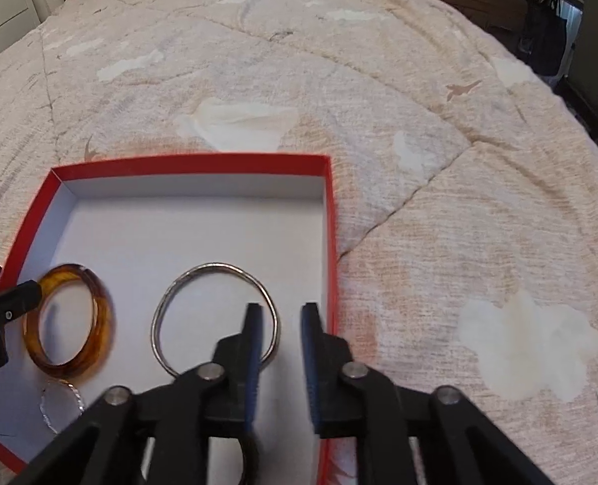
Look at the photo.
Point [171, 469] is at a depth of 45 millimeters.
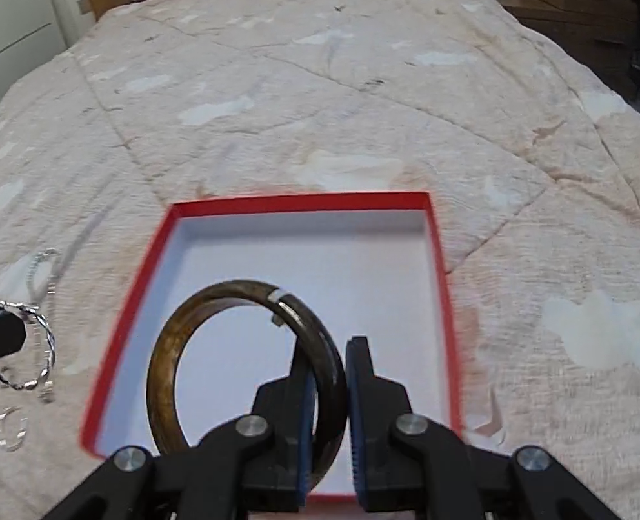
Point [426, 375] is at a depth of 225 millimeters.
